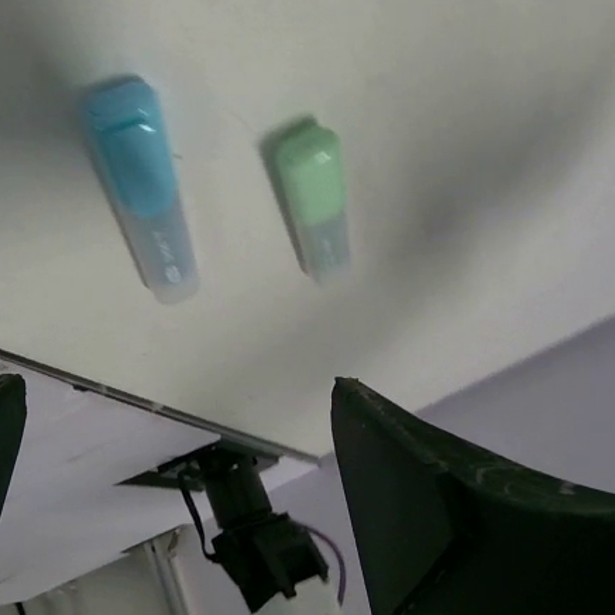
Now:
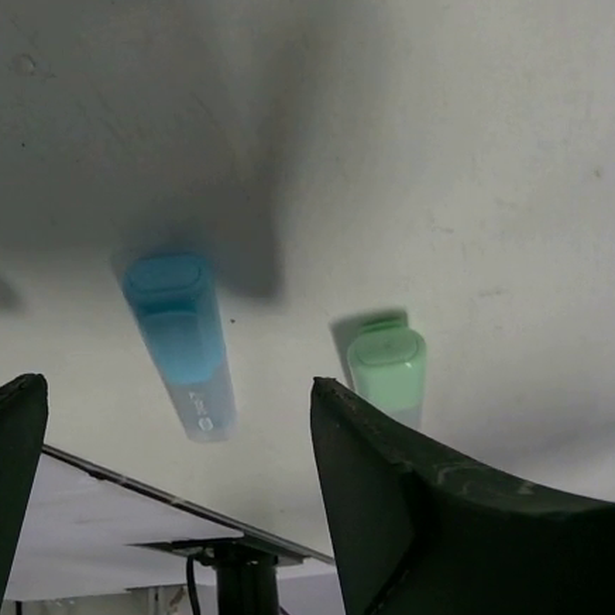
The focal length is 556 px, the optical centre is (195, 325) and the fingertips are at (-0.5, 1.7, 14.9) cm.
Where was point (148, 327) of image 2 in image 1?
[110, 154]
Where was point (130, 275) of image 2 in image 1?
[89, 106]
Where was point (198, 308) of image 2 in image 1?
[153, 123]
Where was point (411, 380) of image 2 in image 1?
[332, 177]
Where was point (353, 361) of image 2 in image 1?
[283, 165]
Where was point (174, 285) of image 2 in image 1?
[128, 107]
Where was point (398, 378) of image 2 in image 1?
[321, 177]
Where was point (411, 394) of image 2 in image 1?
[335, 195]
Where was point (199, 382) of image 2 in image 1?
[161, 214]
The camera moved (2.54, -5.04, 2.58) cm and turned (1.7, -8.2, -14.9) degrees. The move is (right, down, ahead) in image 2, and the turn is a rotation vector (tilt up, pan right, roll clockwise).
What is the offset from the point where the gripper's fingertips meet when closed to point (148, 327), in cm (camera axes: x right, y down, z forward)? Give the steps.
In image 1: (110, 154)
Lens distortion: small
Corrected for the turn = (110, 154) rotated by (-1.7, 8.2, 14.9) degrees = (234, 167)
Disparity in y = 167 − 327 = -160 px
Pixels from centre = 167 − 325 = -158 px
Depth = (focal length × move down − pixels from centre × move ahead) ÷ disparity = (556 × (-5.04) − (-158) × 2.58) ÷ (-160) = (-2802.24 − (-407.64)) ÷ (-160) = -2394.6 ÷ (-160) = 15.0 cm
Right of the camera = (x − centre x) × depth ÷ focal length = (148 − 195) × 15.0 ÷ 556 = -1.3 cm
Down from the camera = (y − centre y) × depth ÷ focal length = (327 − 325) × 15.0 ÷ 556 = 0.1 cm
Offset = (right, down, depth) − fingertips = (-1.3, 0.1, 15.0) − (-0.5, 1.7, 14.9) = (-0.8, -1.6, 0.1) cm
Would closing now pinch that exact spot? maybe
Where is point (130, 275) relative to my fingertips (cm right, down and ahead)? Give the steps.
In image 1: (89, 106)
Lens distortion: small
Corrected for the turn = (89, 106) rotated by (-1.7, 8.2, 14.9) degrees = (226, 117)
Disparity in y = 117 − 275 = -158 px
Pixels from centre = 117 − 325 = -208 px
Depth = (focal length × move down − pixels from centre × move ahead) ÷ disparity = (556 × (-5.04) − (-208) × 2.58) ÷ (-158) = (-2802.24 − (-536.64)) ÷ (-158) = -2265.6 ÷ (-158) = 14.3 cm
Right of the camera = (x − centre x) × depth ÷ focal length = (130 − 195) × 14.3 ÷ 556 = -1.7 cm
Down from the camera = (y − centre y) × depth ÷ focal length = (275 − 325) × 14.3 ÷ 556 = -1.3 cm
Offset = (right, down, depth) − fingertips = (-1.7, -1.3, 14.3) − (-0.5, 1.7, 14.9) = (-1.2, -3.0, -0.6) cm
Would closing now pinch that exact spot? no
